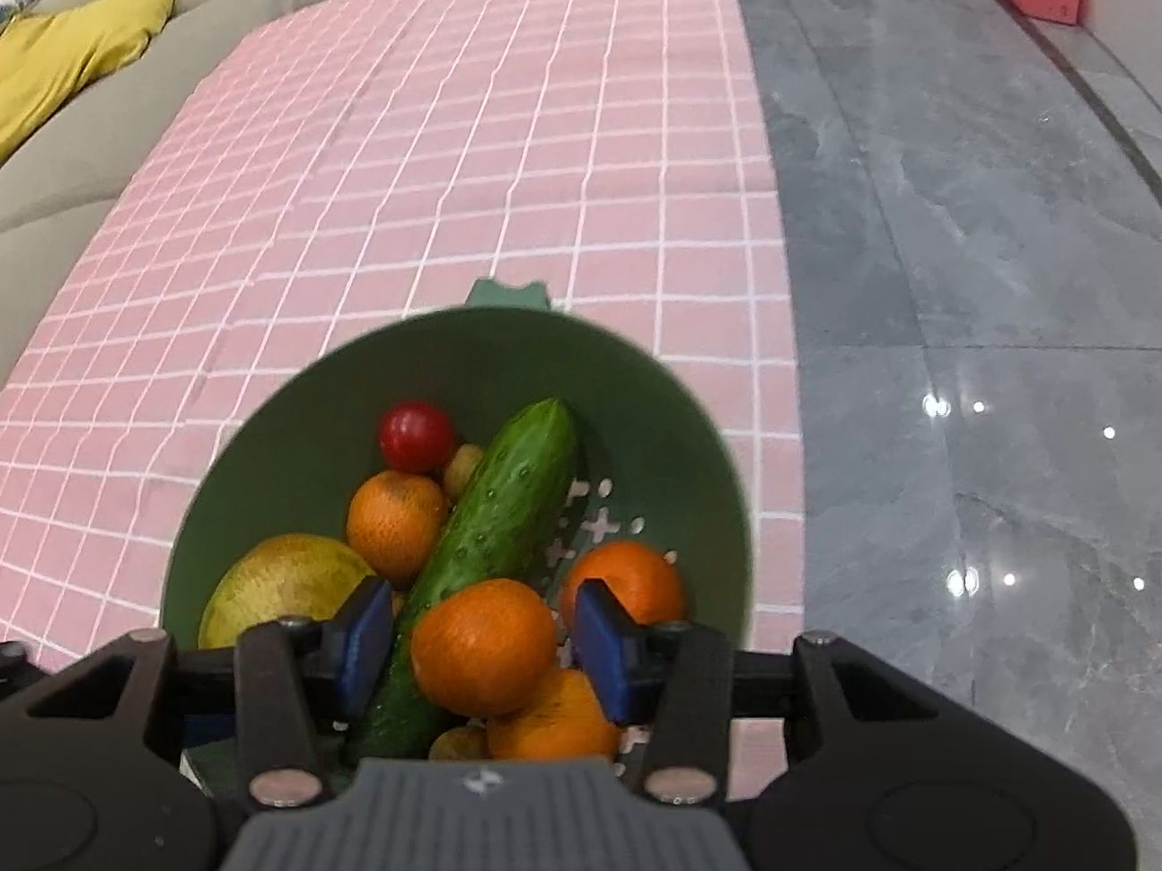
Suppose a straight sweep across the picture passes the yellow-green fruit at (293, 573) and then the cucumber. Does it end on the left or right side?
Right.
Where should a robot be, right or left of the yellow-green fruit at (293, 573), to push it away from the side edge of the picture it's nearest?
Left.
